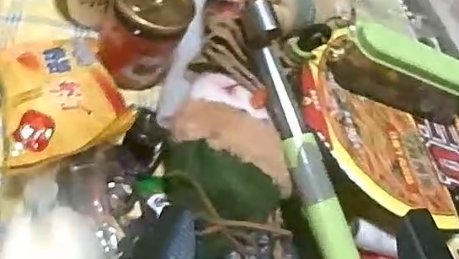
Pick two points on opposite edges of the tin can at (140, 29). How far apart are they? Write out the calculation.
True size ≈ 4.5 cm
Opposite edges: (106, 14), (177, 46)
Size in pixels = √((177 − 106)² + (46 − 14)²) = 78 px
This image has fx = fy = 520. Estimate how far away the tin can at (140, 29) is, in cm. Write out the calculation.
Depth = focal length × true size ÷ size in pixels = 520 × 4.5 ÷ 78 = 30.0 cm
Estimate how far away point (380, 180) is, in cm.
29.7
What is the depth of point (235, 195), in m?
0.26
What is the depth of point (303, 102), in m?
0.31
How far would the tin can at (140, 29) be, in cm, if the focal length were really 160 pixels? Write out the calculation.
Depth = focal length × true size ÷ size in pixels = 160 × 4.5 ÷ 78 = 9.2 cm
